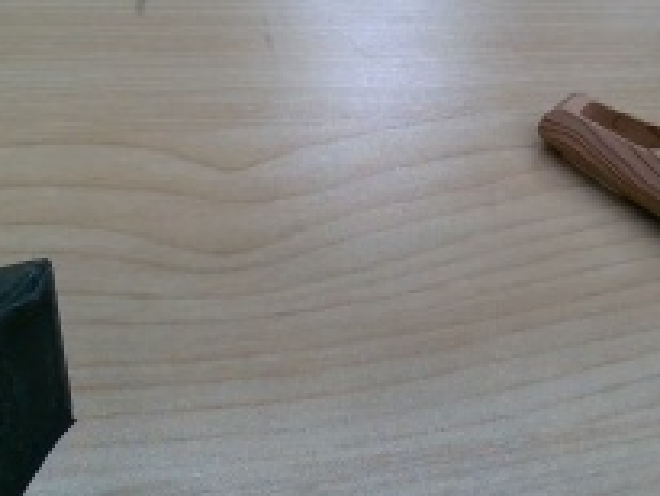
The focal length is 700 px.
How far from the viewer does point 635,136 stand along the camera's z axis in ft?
0.515

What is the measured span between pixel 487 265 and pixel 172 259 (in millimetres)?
65

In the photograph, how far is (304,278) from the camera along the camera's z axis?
0.458 feet

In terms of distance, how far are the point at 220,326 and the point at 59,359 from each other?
0.151 feet

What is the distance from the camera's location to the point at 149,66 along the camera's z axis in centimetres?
18.1

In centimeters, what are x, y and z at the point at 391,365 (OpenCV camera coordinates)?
(1.1, 2.2, 12.8)

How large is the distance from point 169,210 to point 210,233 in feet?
0.037

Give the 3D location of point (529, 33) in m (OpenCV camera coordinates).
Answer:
(0.058, -0.062, 0.204)

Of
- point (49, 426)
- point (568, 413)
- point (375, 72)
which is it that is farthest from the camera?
point (375, 72)

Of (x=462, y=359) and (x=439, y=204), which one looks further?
(x=439, y=204)

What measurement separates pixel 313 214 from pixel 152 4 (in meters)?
0.091

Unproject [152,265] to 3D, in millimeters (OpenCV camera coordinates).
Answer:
(-35, 4, 139)

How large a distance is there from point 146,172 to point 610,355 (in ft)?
0.342

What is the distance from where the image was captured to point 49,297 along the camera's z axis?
8.3 centimetres

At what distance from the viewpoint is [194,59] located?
184mm

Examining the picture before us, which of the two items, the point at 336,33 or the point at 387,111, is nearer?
the point at 387,111

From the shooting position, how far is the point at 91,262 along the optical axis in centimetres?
13.8

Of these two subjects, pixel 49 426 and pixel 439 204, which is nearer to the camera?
pixel 49 426

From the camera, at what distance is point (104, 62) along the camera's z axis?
0.180 m

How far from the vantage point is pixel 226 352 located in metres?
0.127

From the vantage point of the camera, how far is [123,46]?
7.30 inches

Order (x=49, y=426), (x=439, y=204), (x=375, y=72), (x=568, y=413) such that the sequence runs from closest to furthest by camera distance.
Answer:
1. (x=49, y=426)
2. (x=568, y=413)
3. (x=439, y=204)
4. (x=375, y=72)

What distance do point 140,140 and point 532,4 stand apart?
0.128m
